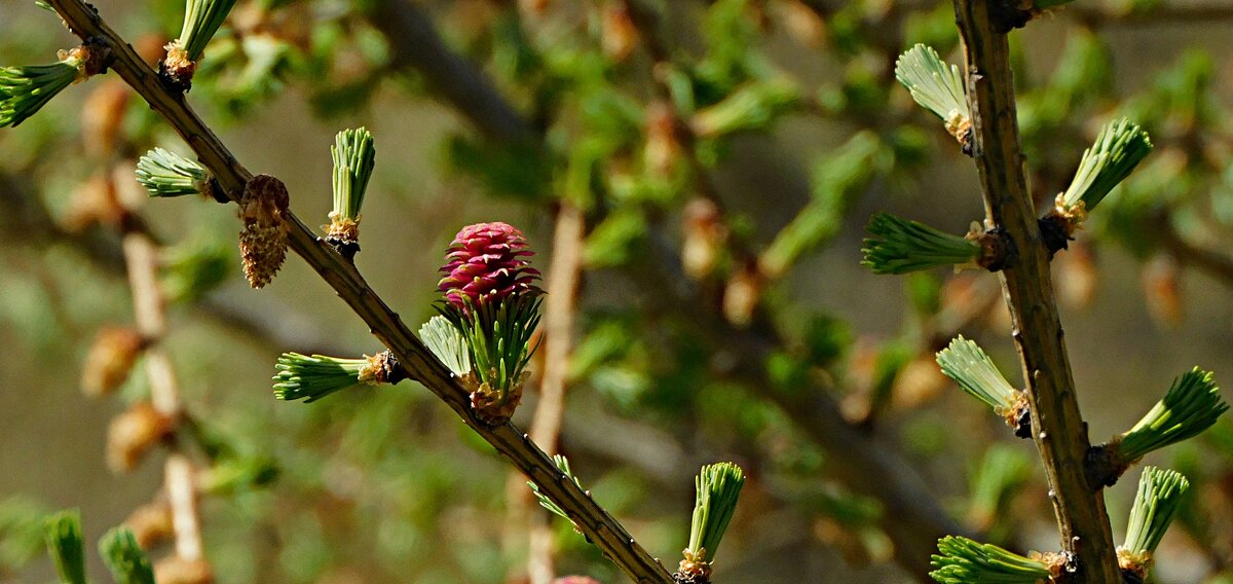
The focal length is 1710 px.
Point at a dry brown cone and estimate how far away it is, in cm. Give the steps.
Position in the image: (263, 228)
Edges: (260, 287), (265, 174)
Apparent span = sqrt((265 - 260)**2 + (287 - 174)**2) = 113 px
Physical span ~ 1.2 cm
Distance from the camera = focal length * physical span / apparent span = 1710 * 1.2 / 113 = 18.2 cm
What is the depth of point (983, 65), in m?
0.180
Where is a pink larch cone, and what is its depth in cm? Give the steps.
Position in the image: (487, 265)
Edges: (437, 285), (531, 251)
Apparent span = sqrt((531 - 437)**2 + (285 - 251)**2) = 100 px
Physical span ~ 1.1 cm
Distance from the camera = focal length * physical span / apparent span = 1710 * 1.1 / 100 = 18.8 cm
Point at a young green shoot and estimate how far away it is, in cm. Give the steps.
Position in the image: (349, 186)
Edges: (341, 252), (357, 130)
Apparent span = sqrt((357 - 341)**2 + (252 - 130)**2) = 123 px
Physical span ~ 1.4 cm
Distance from the camera = focal length * physical span / apparent span = 1710 * 1.4 / 123 = 19.5 cm
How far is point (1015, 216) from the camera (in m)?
0.184
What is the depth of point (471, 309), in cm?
19.3
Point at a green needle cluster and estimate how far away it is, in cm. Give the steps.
Position in the image: (912, 246)
Edges: (864, 242), (980, 252)
Apparent span = sqrt((980 - 864)**2 + (252 - 242)**2) = 116 px
Physical span ~ 1.2 cm
Distance from the camera = focal length * physical span / apparent span = 1710 * 1.2 / 116 = 17.7 cm
